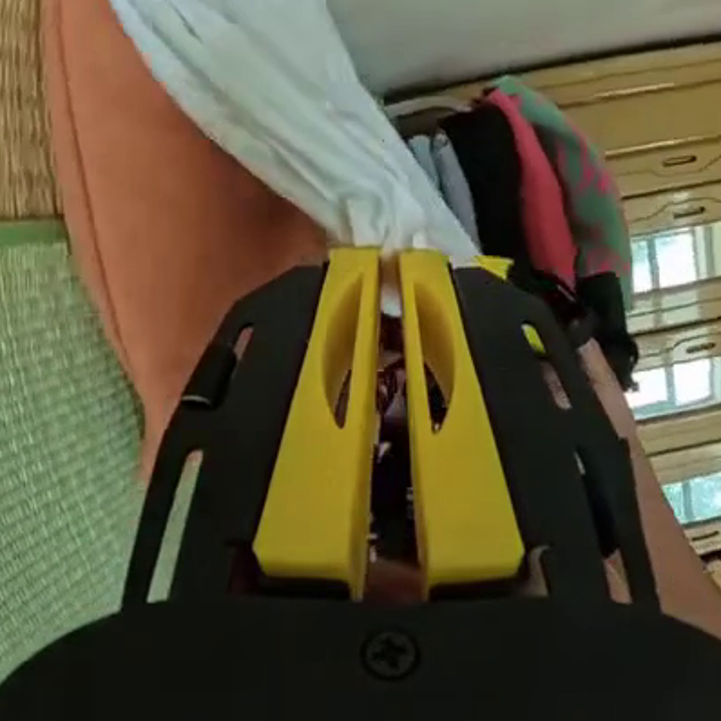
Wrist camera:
Prompt: Can you estimate how far the surface at (705, 359) is from the surface at (676, 299)?
Response: Best guess: 16cm.

Prompt: Can you estimate how far the surface at (40, 511) is from the surface at (609, 696)?
Response: Best guess: 29cm.

Prompt: Can you estimate how far the surface at (672, 96) is from the surface at (517, 674)?
Response: Best guess: 113cm.

Prompt: Determine whether the surface at (40, 511) is positioned at a distance of less than 50cm from the camera. (yes/no)
Response: yes

Prompt: distance from camera to the surface at (676, 299)?
Response: Looks like 93cm.

